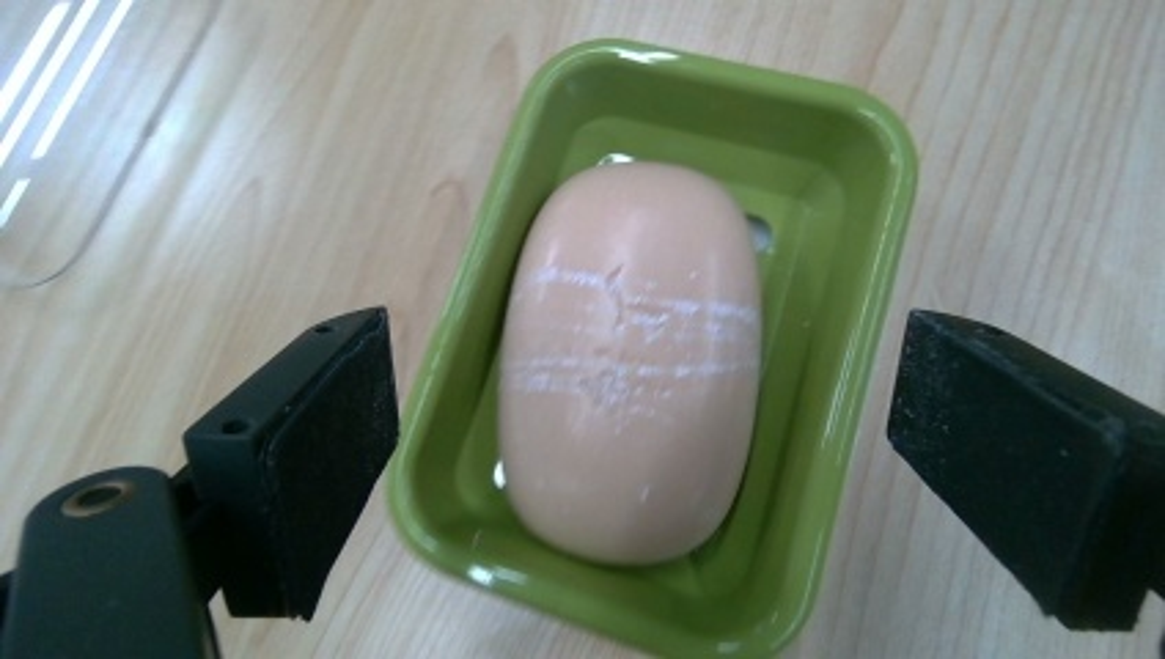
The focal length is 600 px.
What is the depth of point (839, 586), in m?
0.146
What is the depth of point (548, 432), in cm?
12.8
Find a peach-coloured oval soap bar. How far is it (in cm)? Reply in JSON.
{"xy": [616, 476], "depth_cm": 12.3}
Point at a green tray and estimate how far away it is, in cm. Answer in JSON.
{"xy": [806, 149], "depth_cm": 15.0}
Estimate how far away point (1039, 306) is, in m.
0.155
